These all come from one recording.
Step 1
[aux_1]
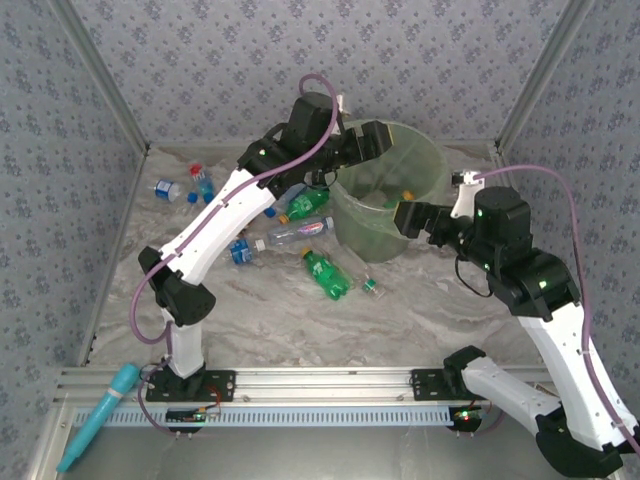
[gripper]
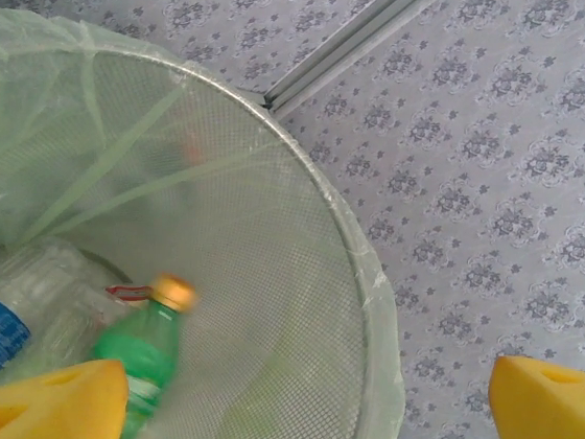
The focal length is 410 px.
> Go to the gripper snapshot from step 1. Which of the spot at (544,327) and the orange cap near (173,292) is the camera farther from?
the spot at (544,327)
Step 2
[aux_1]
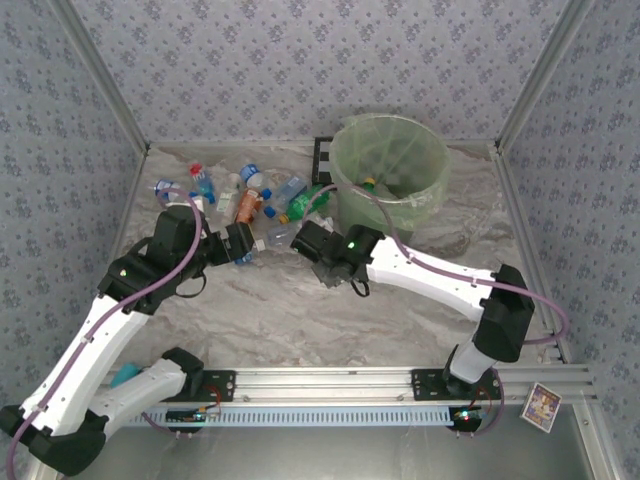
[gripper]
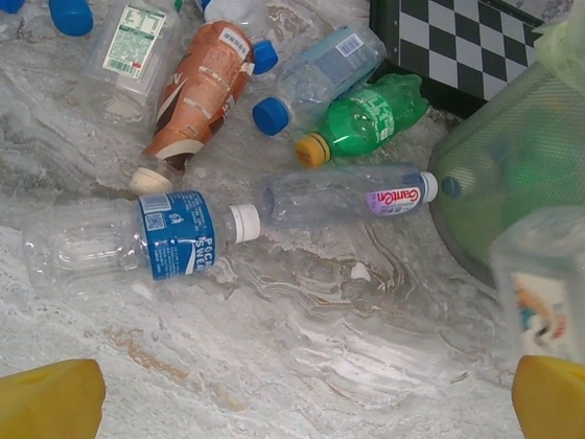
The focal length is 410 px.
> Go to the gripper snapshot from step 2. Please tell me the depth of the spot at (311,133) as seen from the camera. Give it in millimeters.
387 mm
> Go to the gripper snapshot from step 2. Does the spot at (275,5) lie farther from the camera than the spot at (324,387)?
yes
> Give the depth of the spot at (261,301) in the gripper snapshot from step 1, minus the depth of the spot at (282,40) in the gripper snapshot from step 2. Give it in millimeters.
-118 mm
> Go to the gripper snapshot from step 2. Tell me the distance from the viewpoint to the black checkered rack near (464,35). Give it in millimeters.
509 mm
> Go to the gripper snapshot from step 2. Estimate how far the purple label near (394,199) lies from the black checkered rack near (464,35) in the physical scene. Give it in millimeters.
276 mm
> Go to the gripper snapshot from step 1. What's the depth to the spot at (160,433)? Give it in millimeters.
331 mm
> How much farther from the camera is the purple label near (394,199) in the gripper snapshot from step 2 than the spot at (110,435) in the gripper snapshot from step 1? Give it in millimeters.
294 mm
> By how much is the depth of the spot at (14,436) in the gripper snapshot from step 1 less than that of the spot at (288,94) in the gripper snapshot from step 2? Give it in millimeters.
327 mm
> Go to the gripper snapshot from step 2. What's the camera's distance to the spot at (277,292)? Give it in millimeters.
366 mm
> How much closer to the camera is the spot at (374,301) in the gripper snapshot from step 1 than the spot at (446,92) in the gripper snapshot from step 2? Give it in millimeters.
213 mm
